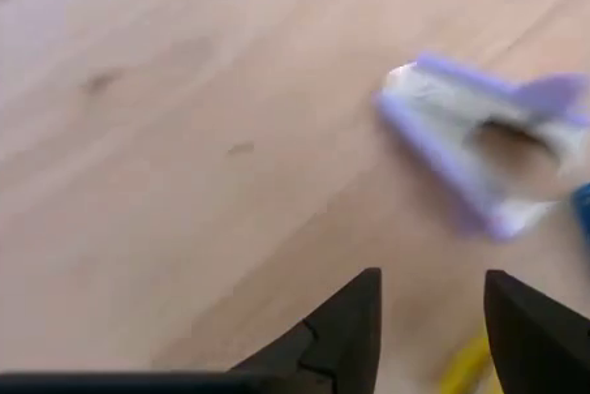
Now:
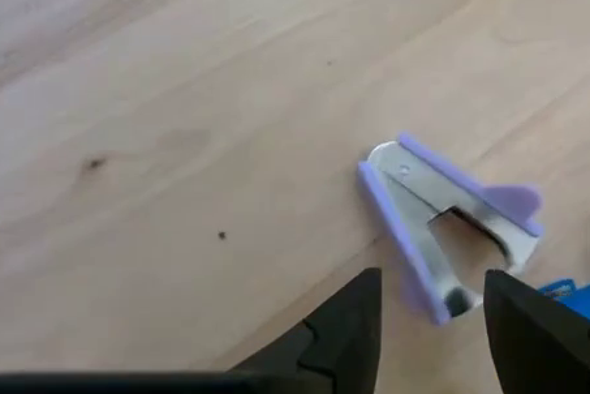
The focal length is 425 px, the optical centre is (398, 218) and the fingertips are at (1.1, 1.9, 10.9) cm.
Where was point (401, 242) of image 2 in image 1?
[434, 163]
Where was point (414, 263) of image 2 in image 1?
[451, 180]
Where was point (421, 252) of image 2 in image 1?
[457, 169]
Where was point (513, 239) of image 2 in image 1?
[558, 137]
